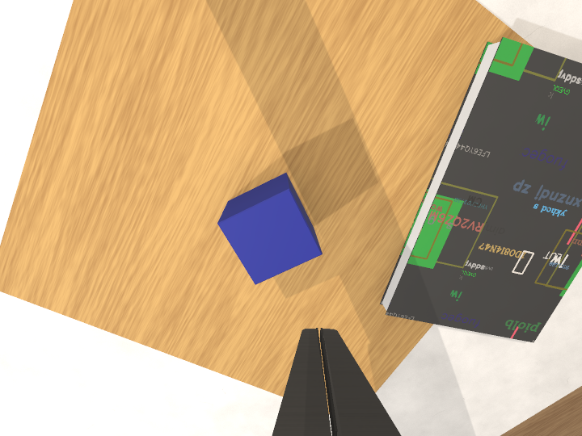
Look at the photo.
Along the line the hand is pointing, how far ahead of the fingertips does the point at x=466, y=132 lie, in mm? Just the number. 162
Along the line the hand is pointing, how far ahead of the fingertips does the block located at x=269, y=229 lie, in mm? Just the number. 118
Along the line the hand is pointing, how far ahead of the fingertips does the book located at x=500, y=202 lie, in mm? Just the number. 166
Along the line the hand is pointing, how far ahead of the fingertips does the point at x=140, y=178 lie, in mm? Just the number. 167
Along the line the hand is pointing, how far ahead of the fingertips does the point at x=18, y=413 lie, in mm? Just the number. 165
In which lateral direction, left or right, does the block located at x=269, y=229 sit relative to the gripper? left
